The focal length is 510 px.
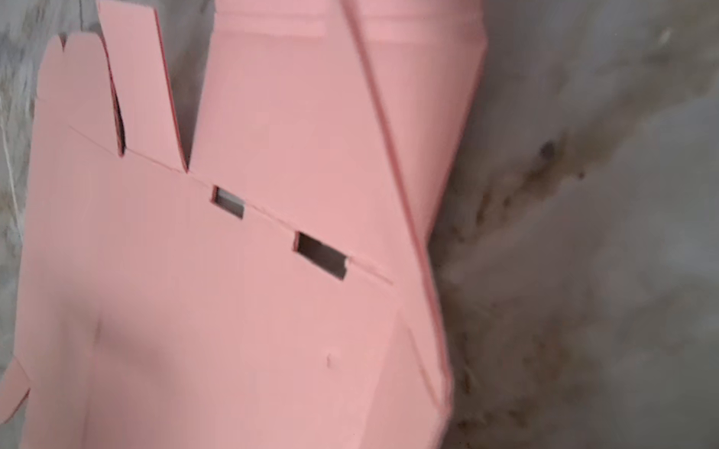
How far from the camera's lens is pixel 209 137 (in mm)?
145

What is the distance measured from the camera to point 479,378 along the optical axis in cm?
9.1

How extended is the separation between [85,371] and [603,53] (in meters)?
0.219

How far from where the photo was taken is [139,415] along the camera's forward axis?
0.554 feet

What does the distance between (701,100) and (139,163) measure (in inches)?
6.39

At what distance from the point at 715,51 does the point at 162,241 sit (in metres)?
0.144

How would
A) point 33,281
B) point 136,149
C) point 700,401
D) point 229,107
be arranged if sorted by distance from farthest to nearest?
point 33,281 > point 136,149 > point 229,107 > point 700,401

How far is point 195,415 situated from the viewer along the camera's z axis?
140 millimetres

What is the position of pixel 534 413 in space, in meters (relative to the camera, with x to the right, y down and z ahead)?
(0.029, 0.030, 0.084)

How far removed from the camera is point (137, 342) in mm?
173

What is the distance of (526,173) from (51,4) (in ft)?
0.942

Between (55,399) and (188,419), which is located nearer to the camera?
(188,419)

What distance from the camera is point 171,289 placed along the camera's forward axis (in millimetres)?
156

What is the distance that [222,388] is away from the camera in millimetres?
131

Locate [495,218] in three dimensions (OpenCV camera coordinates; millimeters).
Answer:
(23, 0, 92)

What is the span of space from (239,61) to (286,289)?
0.186ft

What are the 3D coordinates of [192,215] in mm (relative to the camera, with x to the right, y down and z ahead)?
(-49, -2, 149)

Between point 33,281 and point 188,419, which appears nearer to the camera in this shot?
point 188,419

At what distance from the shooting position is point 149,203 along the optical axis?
0.173 metres

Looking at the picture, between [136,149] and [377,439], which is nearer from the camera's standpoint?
[377,439]

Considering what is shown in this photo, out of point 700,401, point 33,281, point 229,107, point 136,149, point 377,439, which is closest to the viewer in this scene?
point 700,401

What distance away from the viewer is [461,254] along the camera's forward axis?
0.314 ft

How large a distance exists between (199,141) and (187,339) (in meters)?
0.054
